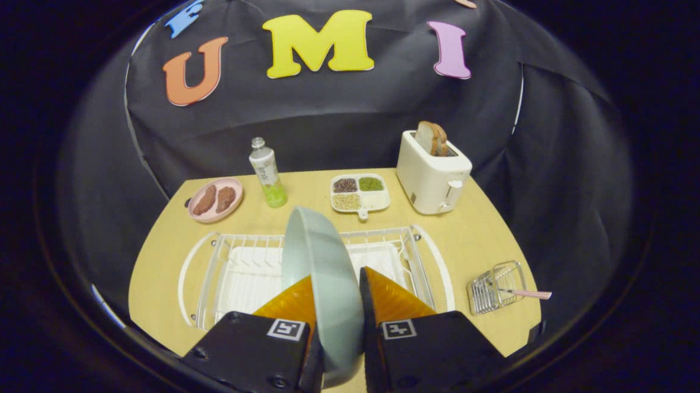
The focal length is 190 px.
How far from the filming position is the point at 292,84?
1.691ft

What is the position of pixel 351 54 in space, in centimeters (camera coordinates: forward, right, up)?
(46.5, 0.8, 53.9)

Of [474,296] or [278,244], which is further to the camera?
[278,244]

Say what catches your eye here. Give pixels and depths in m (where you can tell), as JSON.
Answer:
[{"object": "basket", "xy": [495, 287], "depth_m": 0.226}, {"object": "dish rack", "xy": [384, 259], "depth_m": 0.383}, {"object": "upright plate", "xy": [321, 262], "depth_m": 0.101}, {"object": "bench", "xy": [474, 244], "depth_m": 0.413}, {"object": "spoon", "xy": [525, 293]}]

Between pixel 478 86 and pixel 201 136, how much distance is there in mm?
1152

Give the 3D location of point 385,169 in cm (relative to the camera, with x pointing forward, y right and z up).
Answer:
(69.2, 13.1, 11.4)

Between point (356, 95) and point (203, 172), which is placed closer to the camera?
point (356, 95)

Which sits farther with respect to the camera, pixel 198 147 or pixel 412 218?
pixel 198 147

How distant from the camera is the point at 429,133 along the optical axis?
0.447 meters

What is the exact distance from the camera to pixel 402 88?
1.858 feet

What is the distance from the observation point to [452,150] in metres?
0.441

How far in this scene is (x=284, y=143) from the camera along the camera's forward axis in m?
0.661

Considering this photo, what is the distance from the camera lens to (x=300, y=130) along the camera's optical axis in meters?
0.639

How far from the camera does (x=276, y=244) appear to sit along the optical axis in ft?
1.336

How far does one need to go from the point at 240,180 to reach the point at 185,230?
303mm

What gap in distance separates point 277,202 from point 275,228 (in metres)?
0.095

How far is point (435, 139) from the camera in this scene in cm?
43.5

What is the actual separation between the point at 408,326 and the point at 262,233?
1.494 feet
